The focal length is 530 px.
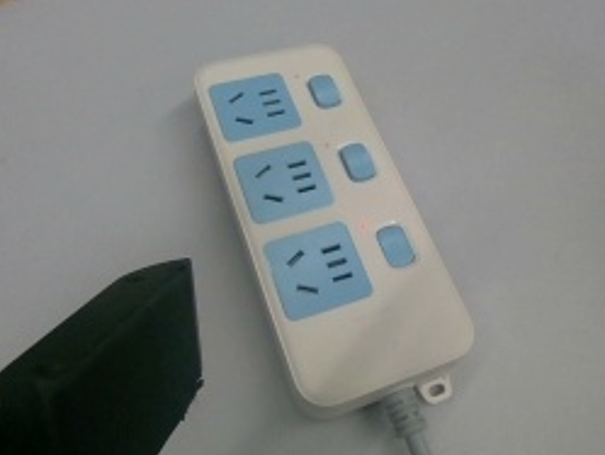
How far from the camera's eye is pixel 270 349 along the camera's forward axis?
218 mm

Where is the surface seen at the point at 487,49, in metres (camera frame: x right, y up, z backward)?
(0.110, 0.105, -0.304)

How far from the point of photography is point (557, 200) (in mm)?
254

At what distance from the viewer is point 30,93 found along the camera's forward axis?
280 millimetres

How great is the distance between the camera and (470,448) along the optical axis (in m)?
0.198

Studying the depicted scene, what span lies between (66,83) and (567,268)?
26.3cm

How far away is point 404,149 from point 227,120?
0.090 metres

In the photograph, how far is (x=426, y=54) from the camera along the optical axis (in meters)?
0.300

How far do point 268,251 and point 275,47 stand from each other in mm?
142

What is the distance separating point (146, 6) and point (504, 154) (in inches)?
8.41

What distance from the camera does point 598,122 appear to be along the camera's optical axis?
27.9cm

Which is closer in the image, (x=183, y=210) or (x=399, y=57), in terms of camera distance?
(x=183, y=210)

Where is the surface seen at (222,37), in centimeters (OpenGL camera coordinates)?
(-4.2, 10.4, -30.2)

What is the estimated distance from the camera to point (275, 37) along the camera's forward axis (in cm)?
30.4

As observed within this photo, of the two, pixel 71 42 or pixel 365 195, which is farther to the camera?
pixel 71 42

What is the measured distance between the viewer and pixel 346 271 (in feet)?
0.670

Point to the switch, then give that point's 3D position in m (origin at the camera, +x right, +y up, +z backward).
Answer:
(392,246), at (0.037, -0.008, -0.209)

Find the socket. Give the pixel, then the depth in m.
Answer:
[312,259], 0.207 m

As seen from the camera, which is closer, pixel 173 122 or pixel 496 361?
pixel 496 361
